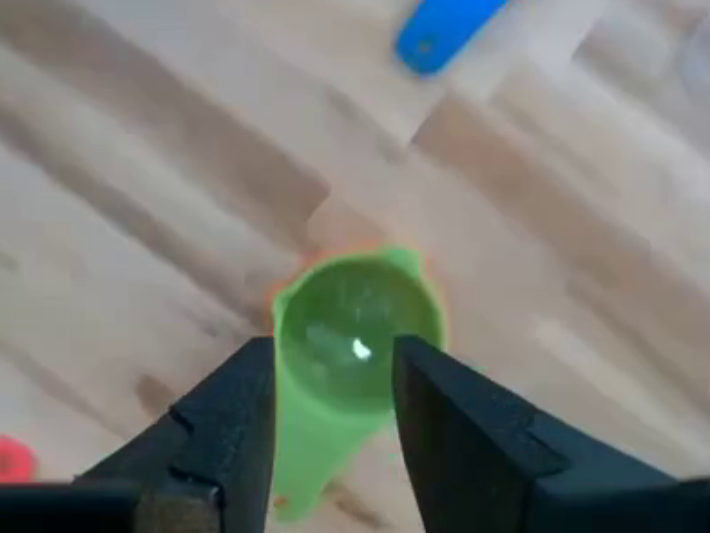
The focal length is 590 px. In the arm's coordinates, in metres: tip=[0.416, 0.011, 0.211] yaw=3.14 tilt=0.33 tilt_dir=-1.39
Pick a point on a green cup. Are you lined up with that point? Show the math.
Green cup: at (355, 323)
Going straight down, the gripper lands at: (328, 285)
Error right in the picture ≈ 0.014 m
Error up in the picture ≈ -0.020 m
Picture right, in the arm's axes = (cos(yaw), sin(yaw)) = (cos(3.14), sin(3.14)) = (-1.000, 0.002)
Picture up, in the arm's axes = (-sin(yaw), cos(yaw)) = (-0.002, -1.000)
Move = error right × picture right + error up × picture up = 0.014 × (-1.000, 0.002) + (-0.020) × (-0.002, -1.000) = (-0.014, 0.020) m
Target = tip + move = (0.416, 0.011) + (-0.014, 0.020) = (0.402, 0.031) m
Distance to move = √((-0.014)² + 0.020²) = 0.024 m
Lined up (within 0.02 m)? 0.024 ≥ 0.02, so no
